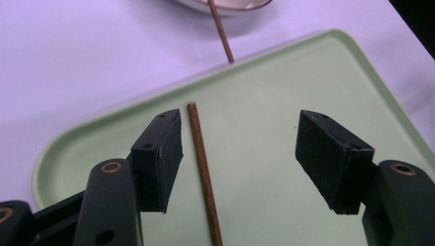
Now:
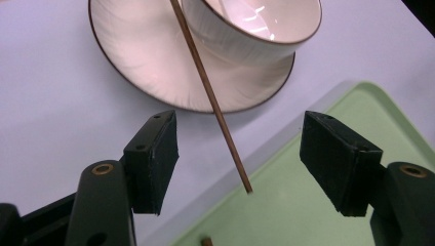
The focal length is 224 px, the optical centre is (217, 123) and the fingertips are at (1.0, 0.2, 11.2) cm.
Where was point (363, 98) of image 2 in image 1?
[335, 45]
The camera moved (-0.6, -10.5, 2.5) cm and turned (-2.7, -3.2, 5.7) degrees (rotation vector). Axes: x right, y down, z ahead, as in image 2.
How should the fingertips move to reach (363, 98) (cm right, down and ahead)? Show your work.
In image 1: (335, 45)
Lens distortion: small
With the camera's turn undone = (335, 45) rotated by (2.7, 3.2, -5.7) degrees = (345, 18)
Disparity in y = 18 - 98 = -80 px
Pixels from centre = 18 - 123 = -105 px
Depth = (focal length · move down - pixels from centre · move ahead) / disparity = (224 · (-10.5) - (-105) · 2.5) / (-80) = (-2352 - (-262.5)) / (-80) = -2089.5 / (-80) = 26.1 cm
Right of the camera ≈ 17.2 cm
Down from the camera ≈ -2.9 cm
Offset = (right, down, depth) - fingertips = (17.2, -2.9, 26.1) - (1.0, 0.2, 11.2) = (16.2, -3.1, 14.9) cm
Between the fingers? no
